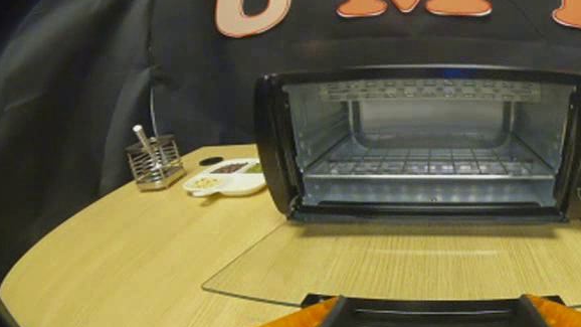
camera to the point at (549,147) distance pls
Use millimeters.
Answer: 262 mm
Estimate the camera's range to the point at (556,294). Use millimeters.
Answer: 175 mm
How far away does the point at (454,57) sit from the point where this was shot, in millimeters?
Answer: 634 mm
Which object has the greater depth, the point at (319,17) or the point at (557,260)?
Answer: the point at (319,17)
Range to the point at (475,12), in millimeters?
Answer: 576 mm
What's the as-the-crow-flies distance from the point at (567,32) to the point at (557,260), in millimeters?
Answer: 635 mm
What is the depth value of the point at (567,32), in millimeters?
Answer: 484 mm
